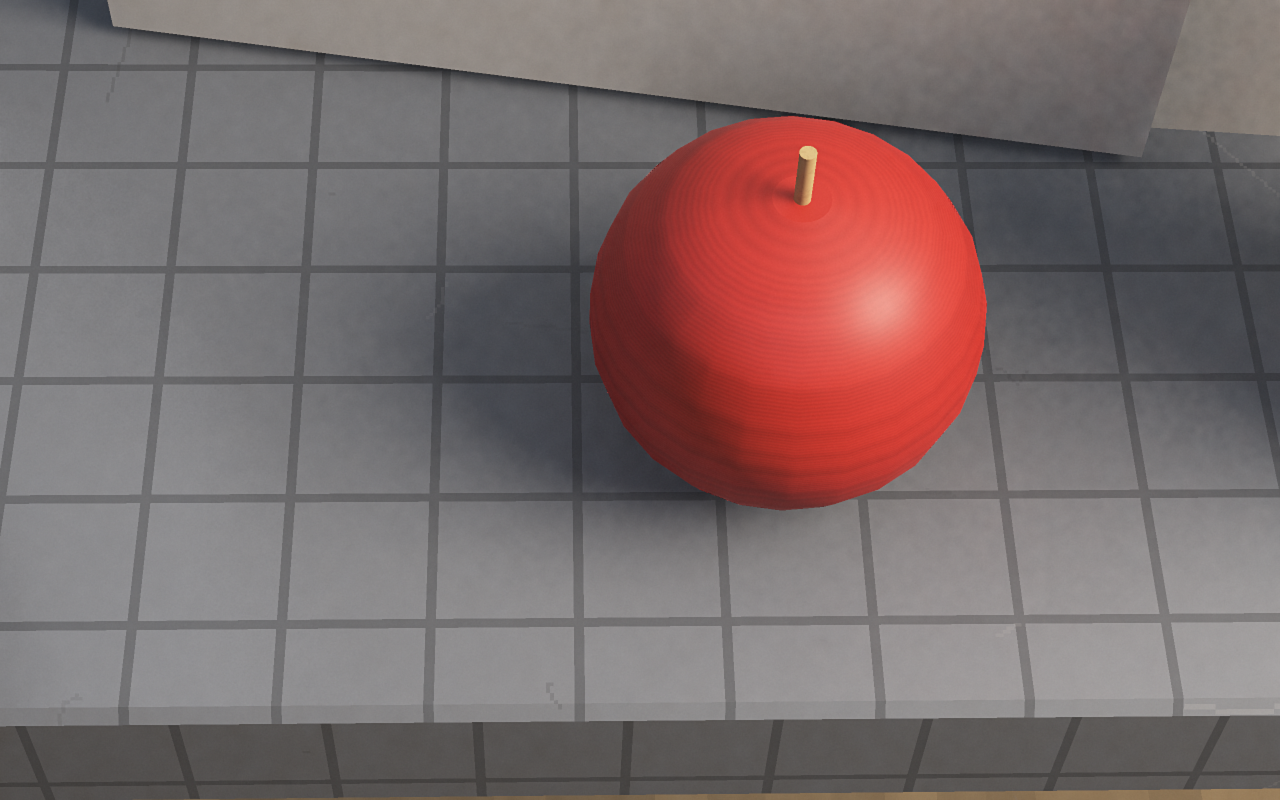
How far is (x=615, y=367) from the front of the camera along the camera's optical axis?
0.352 m

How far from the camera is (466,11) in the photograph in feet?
1.348

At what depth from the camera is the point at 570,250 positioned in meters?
0.405

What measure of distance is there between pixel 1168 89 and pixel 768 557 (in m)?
0.115

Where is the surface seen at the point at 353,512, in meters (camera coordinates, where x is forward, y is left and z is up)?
(0.375, 0.045, -0.018)

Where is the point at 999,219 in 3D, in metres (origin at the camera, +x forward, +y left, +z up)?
(0.412, -0.062, 0.031)

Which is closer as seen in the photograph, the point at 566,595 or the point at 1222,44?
the point at 566,595

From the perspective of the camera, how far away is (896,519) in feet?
1.237

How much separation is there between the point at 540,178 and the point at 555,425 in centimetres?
5.1

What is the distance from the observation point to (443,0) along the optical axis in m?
0.409

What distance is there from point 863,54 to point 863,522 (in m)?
0.083

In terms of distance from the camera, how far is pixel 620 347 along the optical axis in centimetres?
35.0

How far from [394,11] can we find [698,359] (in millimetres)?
108

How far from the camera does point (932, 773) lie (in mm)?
376

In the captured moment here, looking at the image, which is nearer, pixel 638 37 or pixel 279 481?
pixel 279 481

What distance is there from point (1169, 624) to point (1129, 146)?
9.1cm

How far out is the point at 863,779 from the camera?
14.85 inches

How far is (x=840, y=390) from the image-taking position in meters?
0.338

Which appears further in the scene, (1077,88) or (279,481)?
(1077,88)

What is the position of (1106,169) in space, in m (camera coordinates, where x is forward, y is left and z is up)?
(0.419, -0.082, 0.040)

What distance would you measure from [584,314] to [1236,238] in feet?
0.371
